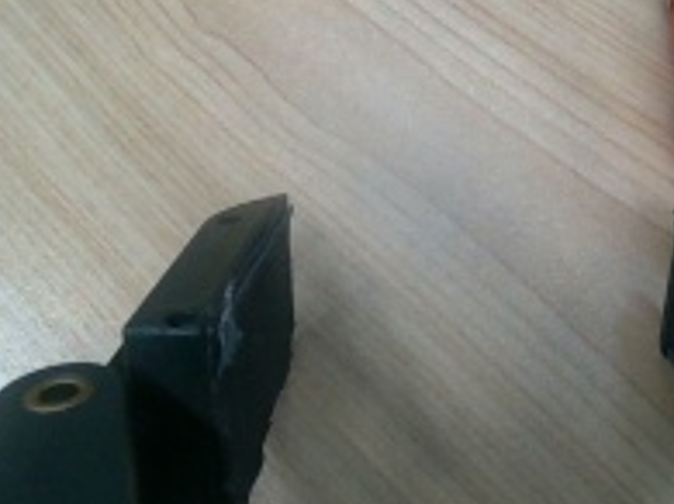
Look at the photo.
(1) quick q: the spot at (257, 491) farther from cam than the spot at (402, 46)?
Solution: No.
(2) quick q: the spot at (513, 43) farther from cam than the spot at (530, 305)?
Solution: Yes.
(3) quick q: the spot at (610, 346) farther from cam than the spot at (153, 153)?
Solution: No.
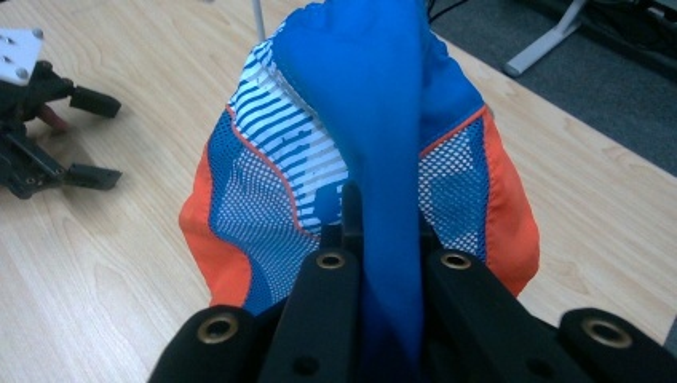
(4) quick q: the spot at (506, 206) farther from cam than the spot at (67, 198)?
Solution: No.
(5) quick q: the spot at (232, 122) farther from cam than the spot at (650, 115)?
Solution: No.
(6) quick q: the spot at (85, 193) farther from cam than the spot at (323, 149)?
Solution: Yes.
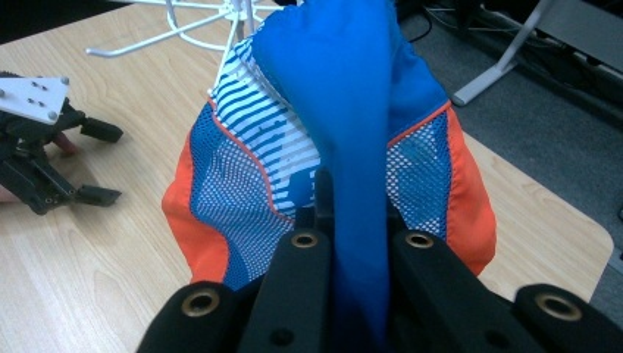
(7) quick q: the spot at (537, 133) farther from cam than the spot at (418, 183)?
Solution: Yes.
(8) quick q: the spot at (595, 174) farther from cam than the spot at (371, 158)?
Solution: Yes.
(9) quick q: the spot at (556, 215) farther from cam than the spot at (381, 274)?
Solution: Yes.
